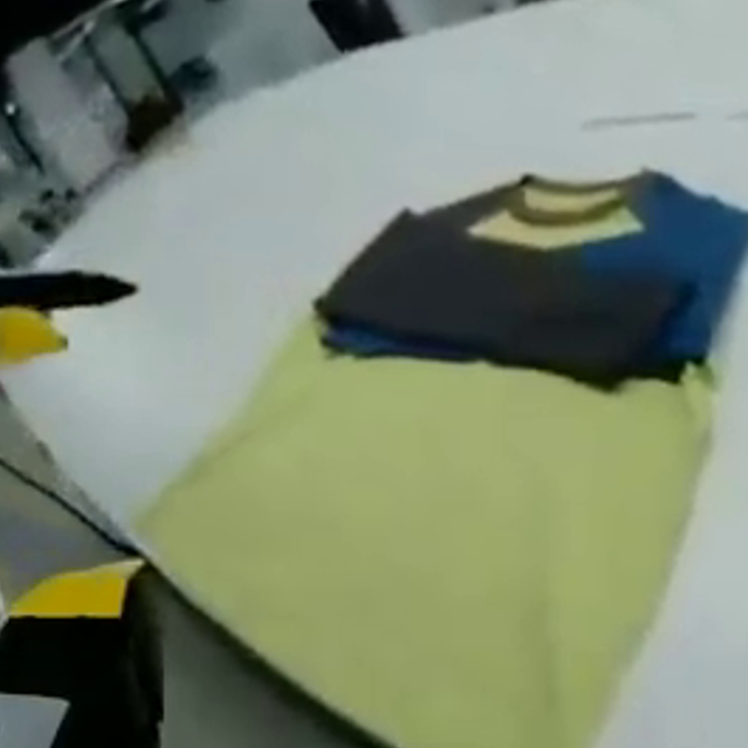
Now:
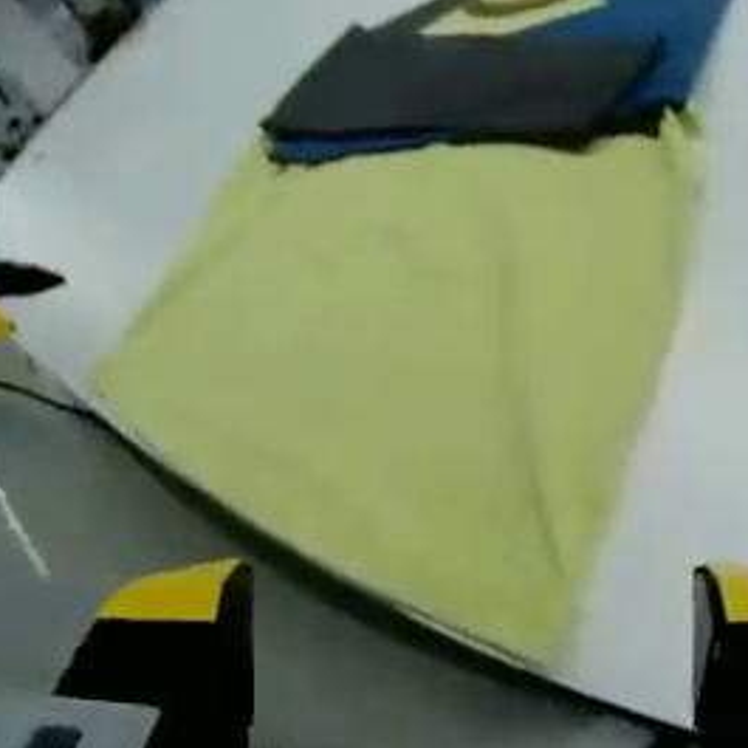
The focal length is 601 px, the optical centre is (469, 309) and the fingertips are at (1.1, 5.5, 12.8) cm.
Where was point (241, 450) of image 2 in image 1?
[291, 624]
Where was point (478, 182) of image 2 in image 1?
[515, 407]
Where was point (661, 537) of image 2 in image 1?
[650, 730]
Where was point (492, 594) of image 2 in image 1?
out of view
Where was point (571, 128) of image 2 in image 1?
[603, 369]
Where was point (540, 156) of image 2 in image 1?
[573, 390]
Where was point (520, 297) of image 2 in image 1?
[548, 527]
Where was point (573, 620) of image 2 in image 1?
out of view
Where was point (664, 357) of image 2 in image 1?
[666, 589]
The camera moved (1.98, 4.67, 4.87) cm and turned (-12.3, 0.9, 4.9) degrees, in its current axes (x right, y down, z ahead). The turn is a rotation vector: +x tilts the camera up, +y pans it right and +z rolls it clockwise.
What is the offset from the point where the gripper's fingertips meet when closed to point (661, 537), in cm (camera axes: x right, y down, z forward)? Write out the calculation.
Same point in image 1: (650, 730)
Lens distortion: too large to triangulate
Depth by eye ≈ 17.3 cm
Right of the camera ≈ 6.1 cm
Down from the camera ≈ 7.2 cm
Offset = (right, down, depth) - fingertips = (6.1, 7.2, 17.3) - (1.1, 5.5, 12.8) = (5.0, 1.7, 4.5) cm
Is that point where the fingertips would close? no
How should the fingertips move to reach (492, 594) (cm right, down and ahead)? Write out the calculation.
Same point in image 1: out of view, so can't triangulate
Depth by eye ≈ 18.5 cm
Right of the camera ≈ 0.8 cm
Down from the camera ≈ 9.5 cm
Offset = (right, down, depth) - fingertips = (0.8, 9.5, 18.5) - (1.1, 5.5, 12.8) = (-0.3, 4.0, 5.7) cm
Is that point where the fingertips would close? no
